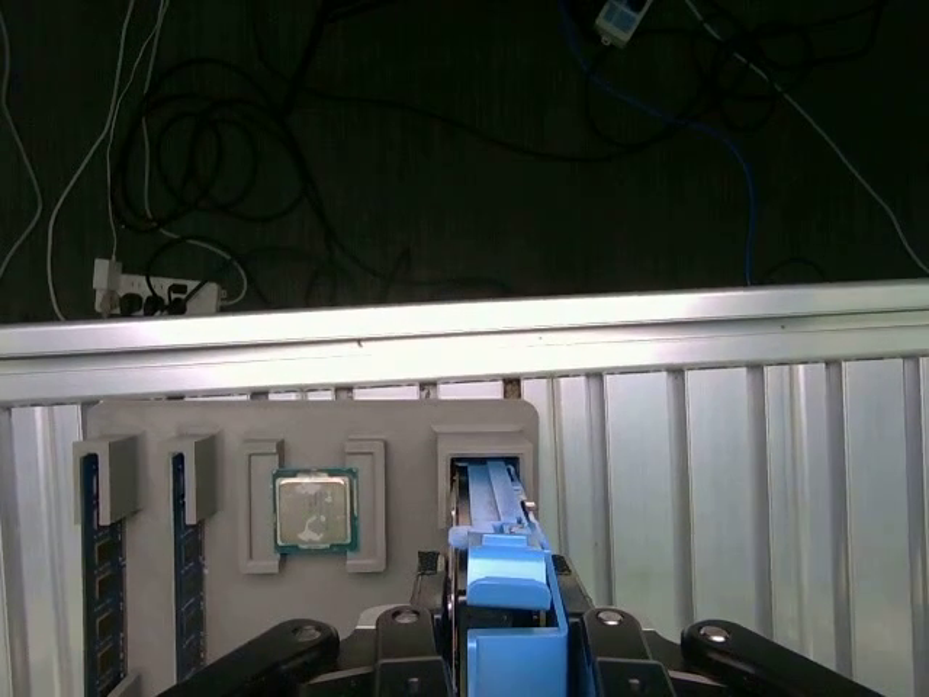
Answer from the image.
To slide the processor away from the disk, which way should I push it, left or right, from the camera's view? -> Left.
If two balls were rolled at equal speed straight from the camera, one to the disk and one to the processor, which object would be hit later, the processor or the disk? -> The processor.
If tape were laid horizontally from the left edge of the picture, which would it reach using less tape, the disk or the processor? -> The processor.
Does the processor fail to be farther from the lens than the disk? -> No.
